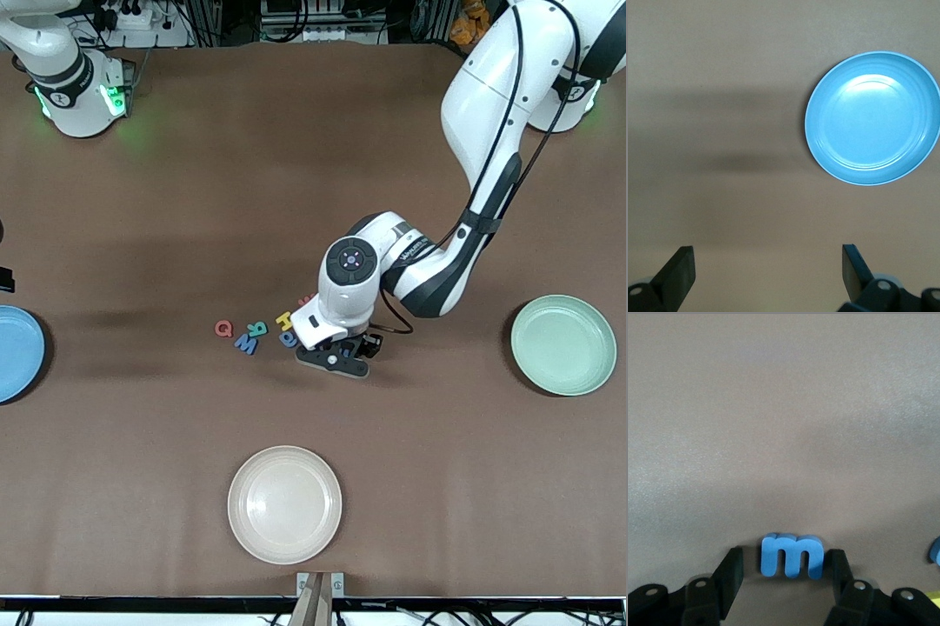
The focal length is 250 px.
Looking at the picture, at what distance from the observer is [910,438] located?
0.473ft

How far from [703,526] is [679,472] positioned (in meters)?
0.036

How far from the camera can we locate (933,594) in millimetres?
144

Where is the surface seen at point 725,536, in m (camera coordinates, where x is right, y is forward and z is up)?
(-0.036, 0.156, -0.041)

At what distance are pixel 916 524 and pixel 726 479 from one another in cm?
11.8

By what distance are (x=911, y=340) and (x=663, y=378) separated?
0.148 m

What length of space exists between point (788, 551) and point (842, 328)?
0.134 metres

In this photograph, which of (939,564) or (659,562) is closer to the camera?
(939,564)

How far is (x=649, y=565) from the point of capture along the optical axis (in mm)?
160

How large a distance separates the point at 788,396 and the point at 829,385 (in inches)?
0.98

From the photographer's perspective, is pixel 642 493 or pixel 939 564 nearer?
pixel 939 564

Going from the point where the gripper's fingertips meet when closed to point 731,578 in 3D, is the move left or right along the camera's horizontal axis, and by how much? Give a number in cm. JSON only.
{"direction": "left", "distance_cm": 3.0}

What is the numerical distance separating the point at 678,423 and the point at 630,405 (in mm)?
31

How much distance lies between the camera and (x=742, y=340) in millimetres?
150

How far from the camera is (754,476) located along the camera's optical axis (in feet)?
0.501

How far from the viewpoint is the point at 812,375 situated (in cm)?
14.8

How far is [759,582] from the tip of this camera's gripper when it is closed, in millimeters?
20

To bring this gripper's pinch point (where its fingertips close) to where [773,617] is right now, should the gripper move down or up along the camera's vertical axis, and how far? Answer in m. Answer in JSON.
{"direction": "down", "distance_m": 0.028}

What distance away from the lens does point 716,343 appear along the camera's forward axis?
0.496 ft

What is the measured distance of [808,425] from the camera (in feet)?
0.489

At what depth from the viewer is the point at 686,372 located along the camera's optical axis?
0.153 m

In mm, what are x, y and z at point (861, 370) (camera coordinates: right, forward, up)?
(45, 145, 59)

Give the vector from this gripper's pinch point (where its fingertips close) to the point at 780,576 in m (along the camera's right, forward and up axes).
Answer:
(-0.004, -0.010, -0.001)

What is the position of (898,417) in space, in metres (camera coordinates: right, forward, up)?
(0.068, 0.144, 0.031)
